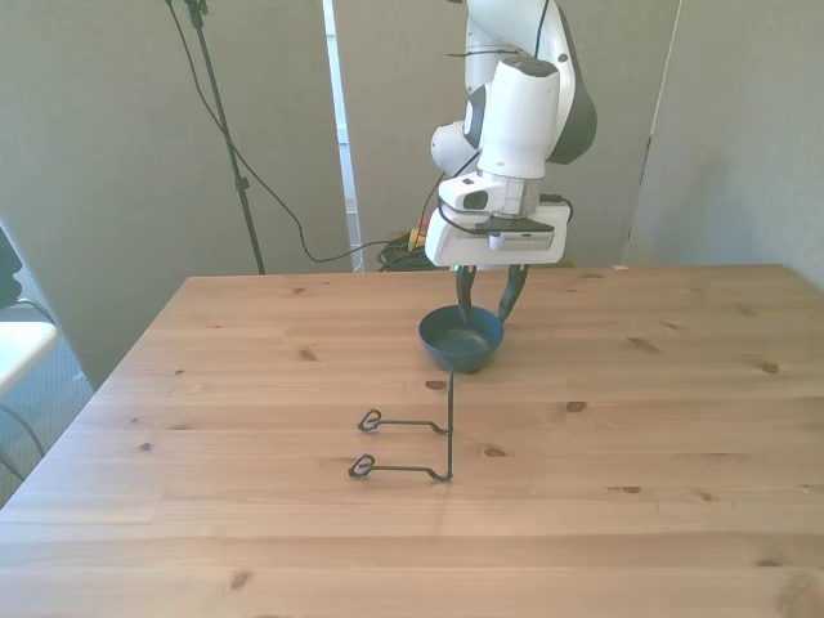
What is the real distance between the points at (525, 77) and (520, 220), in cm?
17.1
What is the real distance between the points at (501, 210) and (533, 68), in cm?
16.2
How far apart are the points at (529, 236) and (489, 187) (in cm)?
10.5
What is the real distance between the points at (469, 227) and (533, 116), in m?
0.15
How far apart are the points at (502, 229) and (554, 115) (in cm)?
15.2
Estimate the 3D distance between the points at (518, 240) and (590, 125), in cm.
17.7
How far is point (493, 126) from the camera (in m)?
0.60
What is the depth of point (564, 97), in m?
0.67
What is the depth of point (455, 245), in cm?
65.5
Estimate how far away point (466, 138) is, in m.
0.68
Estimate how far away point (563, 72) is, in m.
0.71
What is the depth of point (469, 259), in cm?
67.1
